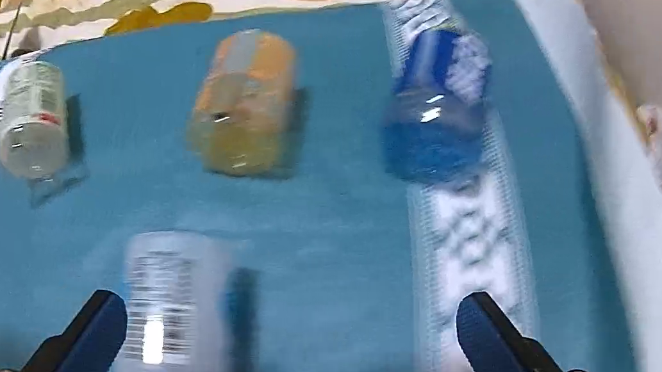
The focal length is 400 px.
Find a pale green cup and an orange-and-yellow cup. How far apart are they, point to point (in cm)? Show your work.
Pale green cup: pixel (34, 120), depth ≈ 25.2 cm
Orange-and-yellow cup: pixel (243, 113), depth ≈ 22.0 cm
Gap across the image ≈ 16.7 cm
Depth gap = 25.2 − 22.0 = 3.2 cm
Straight-line distance = √(gap across the image² + depth gap²) = √(16.7² + 3.2²) = 17.0 cm
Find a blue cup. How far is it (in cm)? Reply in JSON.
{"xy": [438, 107], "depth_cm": 20.0}
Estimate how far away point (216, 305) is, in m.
0.181
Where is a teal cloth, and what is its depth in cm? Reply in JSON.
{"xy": [326, 235], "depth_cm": 23.8}
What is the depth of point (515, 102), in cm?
26.4
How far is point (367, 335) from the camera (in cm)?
20.6
